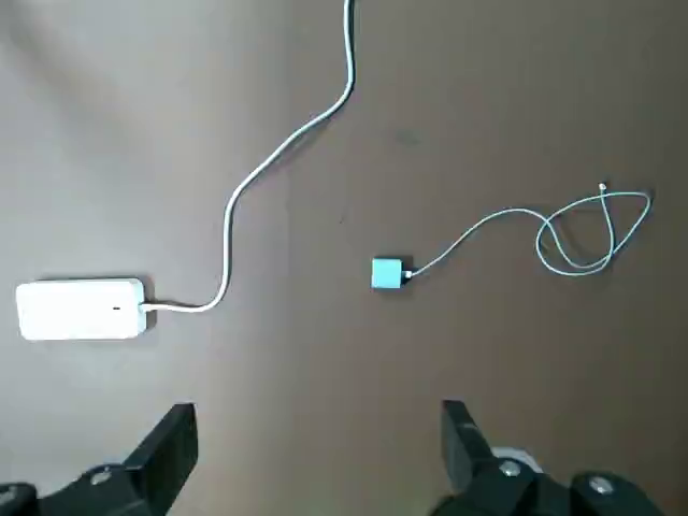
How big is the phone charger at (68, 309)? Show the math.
Real size ≈ 18.7 cm
Edge pixels: (19, 311), (140, 308)
Apparent size = √((140 - 19)² + (311 - 308)²) = 121 px
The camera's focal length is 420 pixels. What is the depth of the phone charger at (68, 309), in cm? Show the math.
Distance = focal length · real size / apparent size = 420 · 18.7 / 121 = 64.9 cm
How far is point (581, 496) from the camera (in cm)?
8.9
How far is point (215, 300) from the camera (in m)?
0.642
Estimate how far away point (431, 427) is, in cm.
66.6
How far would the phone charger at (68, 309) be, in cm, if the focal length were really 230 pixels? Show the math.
Distance = focal length · real size / apparent size = 230 · 18.7 / 121 = 35.5 cm
